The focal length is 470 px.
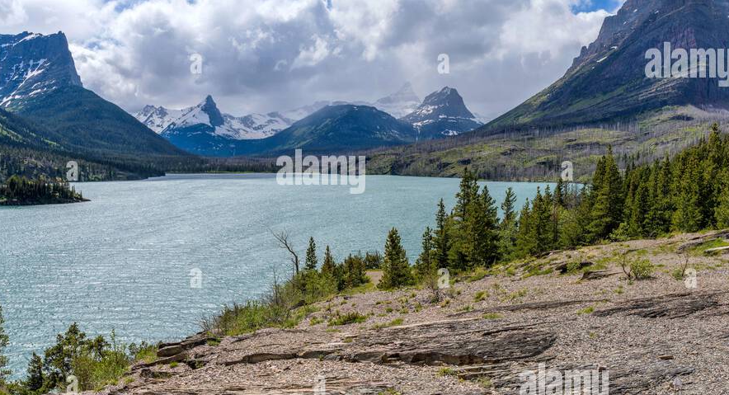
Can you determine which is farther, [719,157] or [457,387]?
[719,157]

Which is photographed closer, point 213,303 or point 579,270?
point 579,270

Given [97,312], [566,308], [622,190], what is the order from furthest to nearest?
1. [622,190]
2. [97,312]
3. [566,308]

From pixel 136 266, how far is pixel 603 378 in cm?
7680

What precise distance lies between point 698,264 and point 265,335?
93.9ft

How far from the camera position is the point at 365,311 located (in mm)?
35404

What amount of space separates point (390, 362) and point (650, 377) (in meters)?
8.48

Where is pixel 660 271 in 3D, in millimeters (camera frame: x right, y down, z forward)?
(19052, 4876, 32328)

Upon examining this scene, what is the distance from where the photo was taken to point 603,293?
89.4ft

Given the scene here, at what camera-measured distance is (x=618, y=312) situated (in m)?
22.6

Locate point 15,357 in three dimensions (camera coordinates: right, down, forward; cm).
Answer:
(-3326, 1521, 4107)

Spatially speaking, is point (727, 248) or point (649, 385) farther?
point (727, 248)

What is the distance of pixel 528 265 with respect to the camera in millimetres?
45141

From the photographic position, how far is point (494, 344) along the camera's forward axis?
733 inches

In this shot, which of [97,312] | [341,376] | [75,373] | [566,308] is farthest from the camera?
[97,312]

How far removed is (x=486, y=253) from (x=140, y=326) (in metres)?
43.8

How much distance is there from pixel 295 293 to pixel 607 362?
40.2 m

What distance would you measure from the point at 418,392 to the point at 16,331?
52072 millimetres

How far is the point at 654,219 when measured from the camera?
66024mm

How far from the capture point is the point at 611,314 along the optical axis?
22.4 meters

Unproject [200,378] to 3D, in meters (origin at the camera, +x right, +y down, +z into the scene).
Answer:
(-6.67, 7.31, 18.18)

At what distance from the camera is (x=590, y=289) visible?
95.6 feet

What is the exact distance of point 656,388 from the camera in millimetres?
13472
